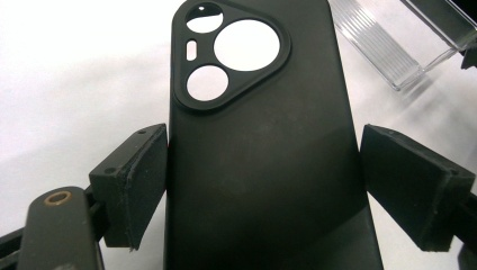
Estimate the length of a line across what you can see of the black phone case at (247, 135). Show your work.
Actual size ≈ 7.0 cm
Edge pixels: (170, 135), (354, 135)
Size in the image = 354 - 170 = 184 px
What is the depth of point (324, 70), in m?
0.098
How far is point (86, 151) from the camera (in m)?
0.154
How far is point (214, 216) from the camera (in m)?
0.084
